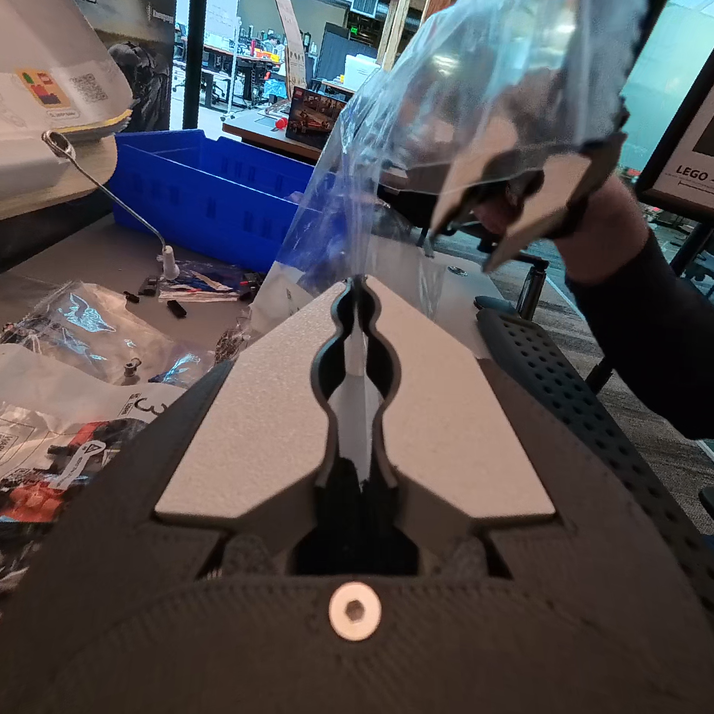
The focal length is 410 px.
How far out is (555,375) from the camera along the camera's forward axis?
1.494ft

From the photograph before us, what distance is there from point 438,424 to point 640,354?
0.425 meters

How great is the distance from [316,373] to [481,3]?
0.182m

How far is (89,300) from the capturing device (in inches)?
13.23

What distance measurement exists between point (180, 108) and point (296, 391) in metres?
5.364

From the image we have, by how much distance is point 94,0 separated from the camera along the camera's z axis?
15.15 inches

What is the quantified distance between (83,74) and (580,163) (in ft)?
0.915

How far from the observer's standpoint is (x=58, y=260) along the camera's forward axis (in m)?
0.409

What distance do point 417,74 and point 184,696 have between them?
0.213m

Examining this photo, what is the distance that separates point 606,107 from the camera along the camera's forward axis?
24.8cm

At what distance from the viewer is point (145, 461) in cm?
7.3

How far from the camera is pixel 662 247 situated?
3.627m

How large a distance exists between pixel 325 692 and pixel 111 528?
3.9cm

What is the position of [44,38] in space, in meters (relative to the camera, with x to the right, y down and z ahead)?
(-0.143, -0.146, 0.177)

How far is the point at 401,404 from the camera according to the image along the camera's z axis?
84mm

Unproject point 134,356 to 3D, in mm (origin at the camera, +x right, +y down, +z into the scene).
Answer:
(-172, -2, 322)

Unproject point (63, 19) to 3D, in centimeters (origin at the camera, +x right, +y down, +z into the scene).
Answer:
(-13.7, -15.8, 18.1)

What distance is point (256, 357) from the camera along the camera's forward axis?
96 mm
